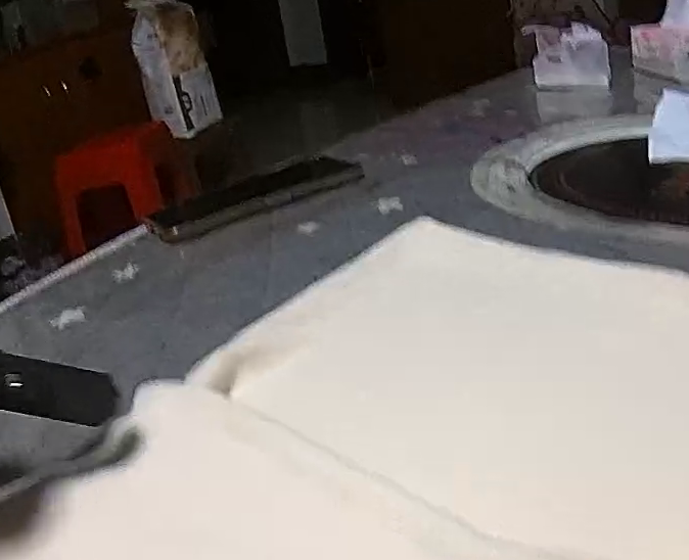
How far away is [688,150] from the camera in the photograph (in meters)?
0.562

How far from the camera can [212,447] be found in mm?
271

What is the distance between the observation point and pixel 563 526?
0.693 feet

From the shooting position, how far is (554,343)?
12.00 inches

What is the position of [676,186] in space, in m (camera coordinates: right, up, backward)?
(0.230, 0.073, -0.499)

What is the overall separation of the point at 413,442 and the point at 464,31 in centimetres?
406.6

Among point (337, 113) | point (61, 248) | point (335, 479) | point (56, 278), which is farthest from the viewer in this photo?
point (337, 113)

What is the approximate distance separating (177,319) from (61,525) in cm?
18.0

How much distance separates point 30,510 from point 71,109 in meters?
2.186

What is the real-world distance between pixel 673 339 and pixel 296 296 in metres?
0.200

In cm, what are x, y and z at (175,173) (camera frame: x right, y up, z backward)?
(-49.9, 32.6, -220.9)

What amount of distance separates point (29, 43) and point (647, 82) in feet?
6.805

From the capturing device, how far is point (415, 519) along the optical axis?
21.4 centimetres

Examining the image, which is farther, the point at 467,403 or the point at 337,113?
the point at 337,113

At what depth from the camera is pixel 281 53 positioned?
5.084m

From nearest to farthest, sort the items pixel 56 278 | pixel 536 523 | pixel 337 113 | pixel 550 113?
pixel 536 523, pixel 56 278, pixel 550 113, pixel 337 113

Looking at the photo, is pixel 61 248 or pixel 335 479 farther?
pixel 61 248

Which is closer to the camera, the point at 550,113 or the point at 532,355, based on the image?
the point at 532,355

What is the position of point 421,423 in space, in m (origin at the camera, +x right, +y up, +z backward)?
(0.028, -0.052, -0.273)

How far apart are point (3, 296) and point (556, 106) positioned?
4.989 ft

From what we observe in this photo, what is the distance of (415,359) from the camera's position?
314 millimetres

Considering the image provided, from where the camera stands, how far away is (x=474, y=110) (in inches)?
30.58

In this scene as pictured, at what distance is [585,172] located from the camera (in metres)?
0.547
